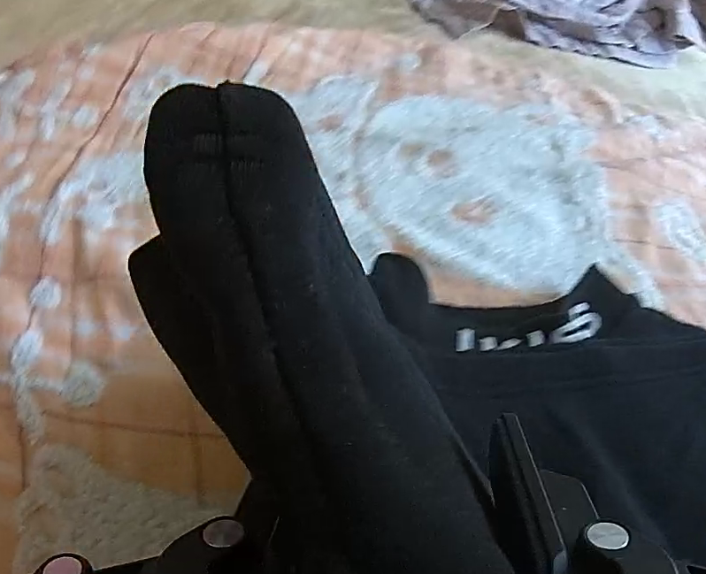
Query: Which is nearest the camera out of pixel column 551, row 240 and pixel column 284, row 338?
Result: pixel column 284, row 338
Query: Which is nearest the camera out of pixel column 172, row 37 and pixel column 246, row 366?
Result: pixel column 246, row 366
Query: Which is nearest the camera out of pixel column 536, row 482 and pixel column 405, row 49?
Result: pixel column 536, row 482
